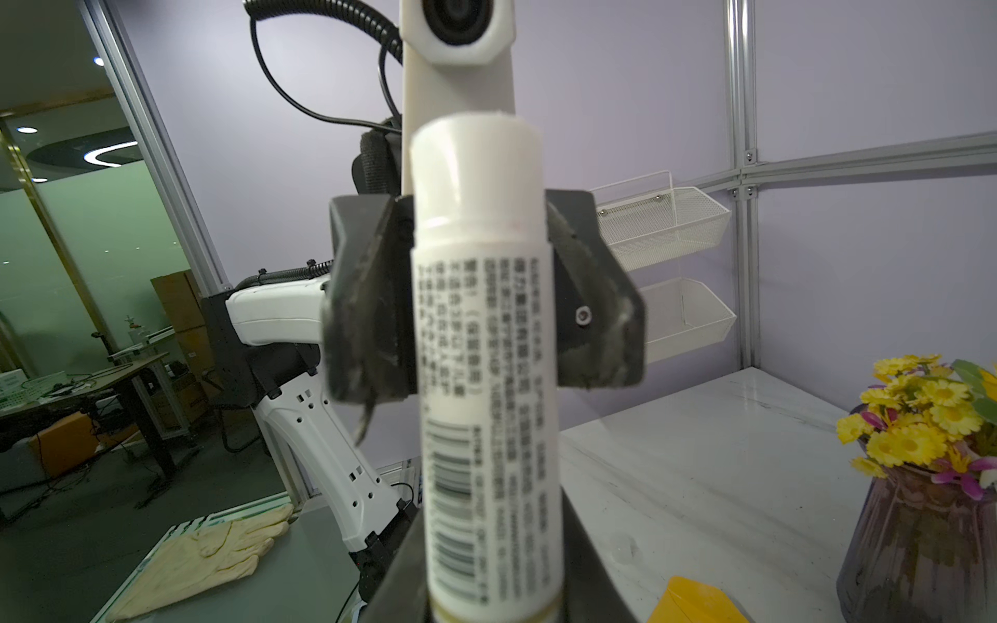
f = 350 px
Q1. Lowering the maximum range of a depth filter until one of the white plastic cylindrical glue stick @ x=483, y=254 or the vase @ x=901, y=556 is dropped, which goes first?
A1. the vase

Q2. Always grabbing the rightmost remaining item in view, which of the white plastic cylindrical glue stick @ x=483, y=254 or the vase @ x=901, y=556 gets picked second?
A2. the white plastic cylindrical glue stick

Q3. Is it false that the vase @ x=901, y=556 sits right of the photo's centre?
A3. no

